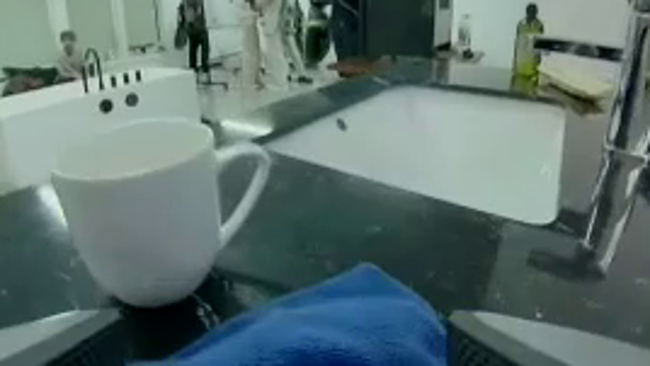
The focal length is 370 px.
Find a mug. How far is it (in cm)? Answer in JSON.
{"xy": [141, 207], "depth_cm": 15.1}
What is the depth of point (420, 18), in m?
1.633
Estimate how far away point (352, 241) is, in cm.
22.9
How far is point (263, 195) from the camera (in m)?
0.294
